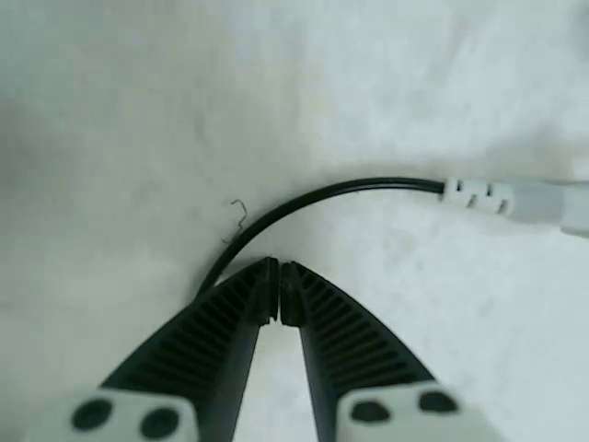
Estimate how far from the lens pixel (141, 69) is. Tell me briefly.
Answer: The estimated depth of pixel (141, 69) from the camera is 0.107 m.
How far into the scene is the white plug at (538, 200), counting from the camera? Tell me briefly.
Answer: The estimated depth of the white plug at (538, 200) from the camera is 0.102 m.
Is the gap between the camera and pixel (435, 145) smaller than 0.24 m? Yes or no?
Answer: Yes.
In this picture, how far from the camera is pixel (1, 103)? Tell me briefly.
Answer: The camera is separated from pixel (1, 103) by 0.109 m.
